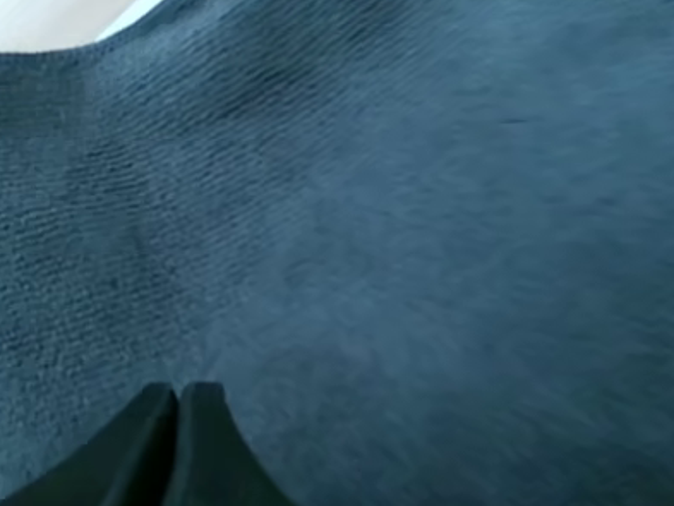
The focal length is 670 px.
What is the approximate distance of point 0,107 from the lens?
192 mm

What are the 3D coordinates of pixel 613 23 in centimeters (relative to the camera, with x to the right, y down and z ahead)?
(7.0, -5.9, 17.8)

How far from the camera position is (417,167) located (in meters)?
0.182

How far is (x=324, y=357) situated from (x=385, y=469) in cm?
3.1

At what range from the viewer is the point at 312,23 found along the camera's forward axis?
7.71 inches

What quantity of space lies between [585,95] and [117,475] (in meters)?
0.146

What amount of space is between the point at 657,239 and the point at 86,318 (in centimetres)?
14.6

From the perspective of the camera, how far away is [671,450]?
148 millimetres

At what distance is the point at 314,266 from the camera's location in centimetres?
18.2

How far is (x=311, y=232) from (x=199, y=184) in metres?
0.037

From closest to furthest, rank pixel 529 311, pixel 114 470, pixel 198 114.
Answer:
pixel 114 470 < pixel 529 311 < pixel 198 114

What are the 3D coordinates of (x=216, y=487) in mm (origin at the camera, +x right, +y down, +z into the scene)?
(-14, 28, 79)

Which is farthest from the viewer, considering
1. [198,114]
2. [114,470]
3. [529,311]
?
[198,114]

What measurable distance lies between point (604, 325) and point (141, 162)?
5.21 inches

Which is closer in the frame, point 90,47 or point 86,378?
point 86,378

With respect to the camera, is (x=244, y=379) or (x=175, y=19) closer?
(x=244, y=379)

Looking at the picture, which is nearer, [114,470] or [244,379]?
[114,470]

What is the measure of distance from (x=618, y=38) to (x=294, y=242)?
0.323ft

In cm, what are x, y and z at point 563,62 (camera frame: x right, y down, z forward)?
(5.8, -4.9, 17.8)

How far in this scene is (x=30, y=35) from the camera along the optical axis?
238 millimetres

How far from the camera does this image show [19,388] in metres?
0.174

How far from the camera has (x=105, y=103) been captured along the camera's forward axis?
20.1 cm

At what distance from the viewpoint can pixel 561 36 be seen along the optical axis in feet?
0.591
